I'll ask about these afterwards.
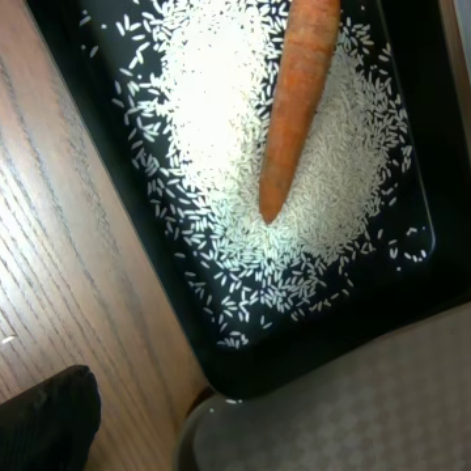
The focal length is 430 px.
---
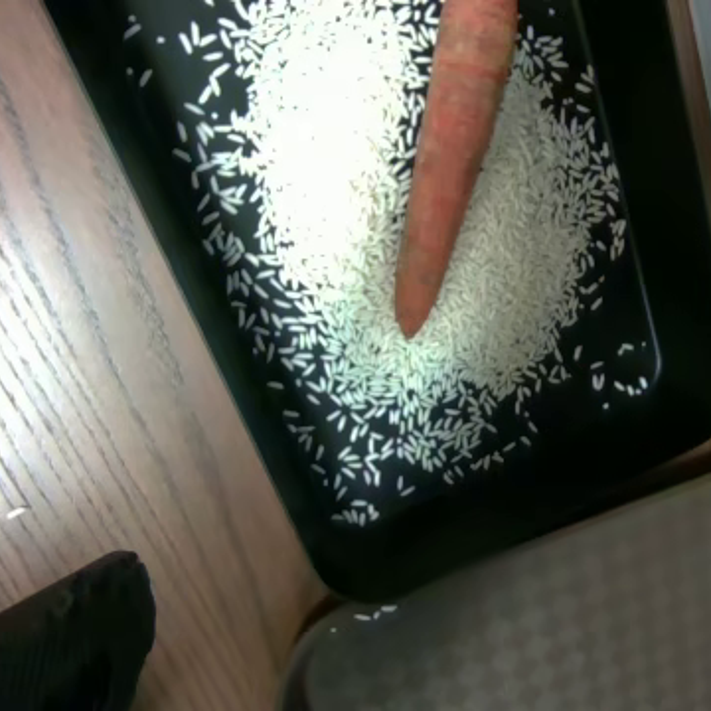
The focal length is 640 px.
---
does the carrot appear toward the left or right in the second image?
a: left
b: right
b: right
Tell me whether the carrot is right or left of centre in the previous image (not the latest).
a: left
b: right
b: right
